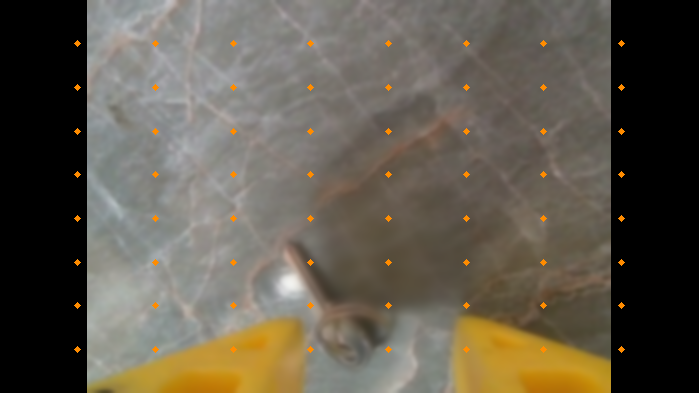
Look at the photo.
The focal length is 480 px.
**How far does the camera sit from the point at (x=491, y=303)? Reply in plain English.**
Approximately 0.091 m.

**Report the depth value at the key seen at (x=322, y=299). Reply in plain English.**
That's 0.102 m.

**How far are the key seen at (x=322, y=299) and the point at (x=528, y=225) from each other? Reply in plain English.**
approx 0.045 m

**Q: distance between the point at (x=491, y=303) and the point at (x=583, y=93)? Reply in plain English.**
It comes to 0.042 m.

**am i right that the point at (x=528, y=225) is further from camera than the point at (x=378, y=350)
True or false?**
False.

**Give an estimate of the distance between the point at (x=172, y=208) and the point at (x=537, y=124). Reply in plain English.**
Best guess: 0.078 m.

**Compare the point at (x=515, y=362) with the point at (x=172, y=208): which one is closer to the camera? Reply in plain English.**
I'd say the point at (x=515, y=362).

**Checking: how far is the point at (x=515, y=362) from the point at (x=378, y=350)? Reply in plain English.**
Somewhere around 0.037 m.

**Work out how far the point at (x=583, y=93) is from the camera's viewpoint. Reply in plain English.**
The depth is 0.071 m.

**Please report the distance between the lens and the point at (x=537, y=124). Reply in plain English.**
Roughly 0.075 m from the viewpoint.

